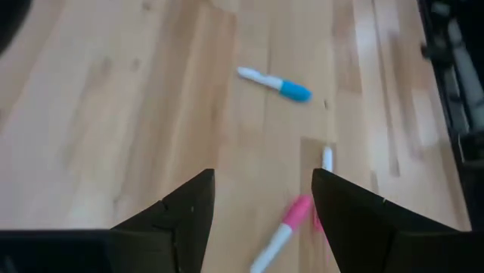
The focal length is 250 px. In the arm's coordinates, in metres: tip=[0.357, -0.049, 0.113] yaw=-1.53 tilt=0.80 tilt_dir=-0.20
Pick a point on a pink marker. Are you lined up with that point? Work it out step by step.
Pink marker: at (298, 211)
Going straight down, the gripper lands at: (222, 215)
Gap right in the picture ≈ 0.072 m
Gap up in the picture ≈ 0.005 m
Picture right, in the arm's axes = (cos(yaw), sin(yaw)) = (cos(-1.53), sin(-1.53)) = (0.041, -0.999)
Picture up, in the arm's axes = (-sin(yaw), cos(yaw)) = (0.999, 0.041)
Move = gap right × picture right + gap up × picture up = 0.072 × (0.041, -0.999) + 0.005 × (0.999, 0.041) = (0.008, -0.072) m
New position = tip + move = (0.357, -0.049) + (0.008, -0.072) = (0.365, -0.121) m
Distance to move = √(0.008² + (-0.072)²) = 0.072 m
Lined up (within 0.02 m)? 0.072 ≥ 0.02, so no
